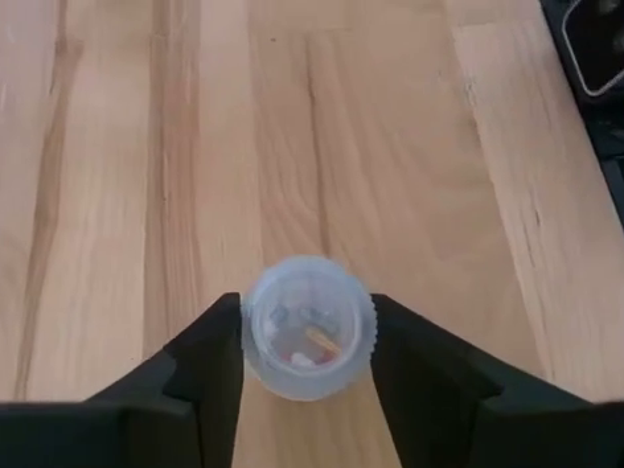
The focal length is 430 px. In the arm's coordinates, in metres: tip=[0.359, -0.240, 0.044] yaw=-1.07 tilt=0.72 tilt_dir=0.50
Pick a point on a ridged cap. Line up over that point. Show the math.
Ridged cap: at (308, 328)
Going straight down, the gripper lands at: (303, 317)
Gap right in the picture ~ 0.000 m
Gap up in the picture ~ -0.004 m
Picture right, in the arm's axes = (cos(yaw), sin(yaw)) = (cos(-1.07), sin(-1.07)) = (0.480, -0.877)
Picture up, in the arm's axes = (-sin(yaw), cos(yaw)) = (0.877, 0.480)
Move = gap right * picture right + gap up * picture up = 0.000 * (0.480, -0.877) + (-0.004) * (0.877, 0.480) = (-0.004, -0.002) m
Goal = tip + move = (0.359, -0.240) + (-0.004, -0.002) = (0.355, -0.242) m
Distance to move = sqrt((-0.004)**2 + (-0.002)**2) = 0.004 m
Already lined up (within 0.02 m)? 0.004 < 0.02, so yes
